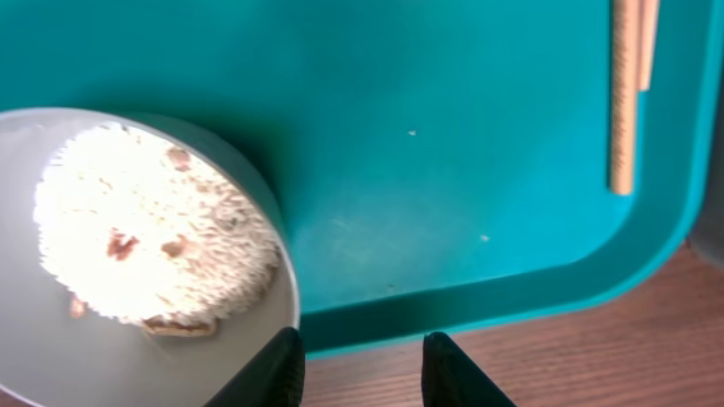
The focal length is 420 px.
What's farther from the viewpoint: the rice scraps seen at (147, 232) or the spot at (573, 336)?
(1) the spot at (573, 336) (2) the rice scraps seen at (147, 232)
(1) the spot at (573, 336)
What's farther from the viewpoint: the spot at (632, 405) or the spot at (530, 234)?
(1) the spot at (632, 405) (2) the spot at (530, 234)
(1) the spot at (632, 405)
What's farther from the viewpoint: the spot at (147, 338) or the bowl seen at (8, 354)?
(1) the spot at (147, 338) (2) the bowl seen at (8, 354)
(1) the spot at (147, 338)
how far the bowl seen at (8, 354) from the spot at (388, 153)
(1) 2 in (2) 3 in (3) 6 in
(3) 6 in
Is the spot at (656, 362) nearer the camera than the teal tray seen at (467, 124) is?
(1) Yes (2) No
(2) No
